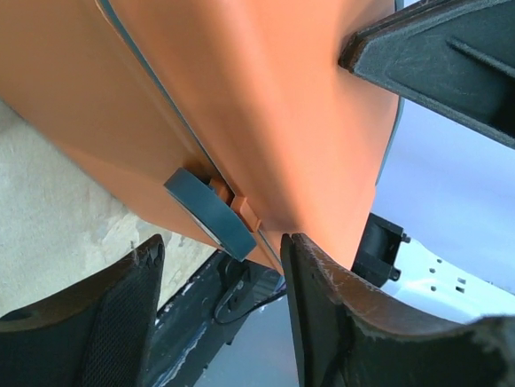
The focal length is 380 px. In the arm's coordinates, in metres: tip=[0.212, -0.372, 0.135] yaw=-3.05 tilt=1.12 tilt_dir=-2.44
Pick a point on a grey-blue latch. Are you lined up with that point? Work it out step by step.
Grey-blue latch: at (211, 215)
Going straight down, the gripper lands at: (36, 188)
Gap right in the picture ~ -0.016 m (measured in the arm's xy plane; from this camera angle, the point appears right of the landing spot)
Gap up in the picture ~ 0.016 m (measured in the arm's xy plane; from this camera angle, the point appears below the landing spot)
Picture right, in the arm's axes = (cos(yaw), sin(yaw)) = (cos(-3.05), sin(-3.05)) = (-0.996, -0.091)
Picture up, in the arm's axes = (-sin(yaw), cos(yaw)) = (0.091, -0.996)
Move = gap right * picture right + gap up * picture up = -0.016 * (-0.996, -0.091) + 0.016 * (0.091, -0.996) = (0.017, -0.014) m
Target = tip + move = (0.212, -0.372) + (0.017, -0.014) = (0.229, -0.386) m
Length of the move = sqrt(0.017**2 + (-0.014)**2) = 0.022 m
Lined up (within 0.02 m)? 0.022 >= 0.02, so no
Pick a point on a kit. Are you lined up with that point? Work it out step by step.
Kit: at (223, 77)
Going straight down, the gripper lands at: (36, 188)
Gap right in the picture ~ -0.035 m (measured in the arm's xy plane; from this camera angle, the point appears right of the landing spot)
Gap up in the picture ~ 0.063 m
Picture right, in the arm's axes = (cos(yaw), sin(yaw)) = (cos(-3.05), sin(-3.05)) = (-0.996, -0.091)
Picture up, in the arm's axes = (-sin(yaw), cos(yaw)) = (0.091, -0.996)
Move = gap right * picture right + gap up * picture up = -0.035 * (-0.996, -0.091) + 0.063 * (0.091, -0.996) = (0.041, -0.060) m
Target = tip + move = (0.212, -0.372) + (0.041, -0.060) = (0.253, -0.432) m
Length of the move = sqrt(0.041**2 + (-0.060)**2) = 0.073 m
Lined up (within 0.02 m)? 0.073 >= 0.02, so no
